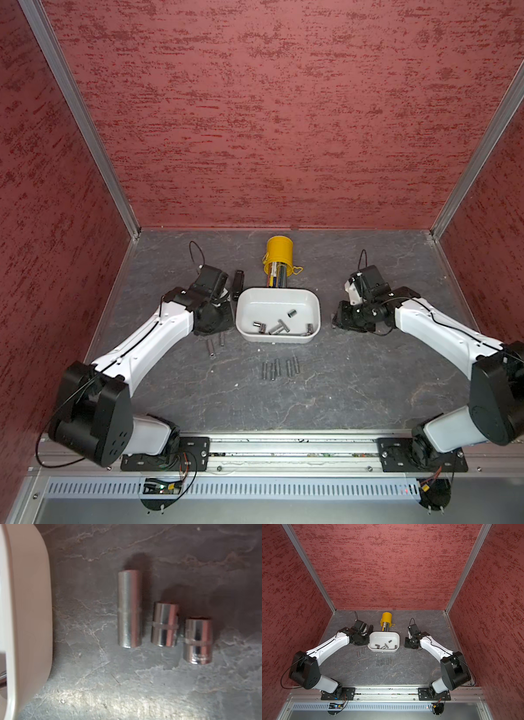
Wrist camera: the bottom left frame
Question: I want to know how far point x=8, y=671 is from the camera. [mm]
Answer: Approx. 111 mm.

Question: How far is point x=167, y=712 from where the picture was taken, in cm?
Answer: Approx. 16.8 cm.

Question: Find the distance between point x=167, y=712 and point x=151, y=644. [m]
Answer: Approx. 0.049 m.

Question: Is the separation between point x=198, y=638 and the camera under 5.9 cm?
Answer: No.

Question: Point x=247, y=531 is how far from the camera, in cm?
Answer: Approx. 14.3 cm.

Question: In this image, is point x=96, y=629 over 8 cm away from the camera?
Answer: Yes.

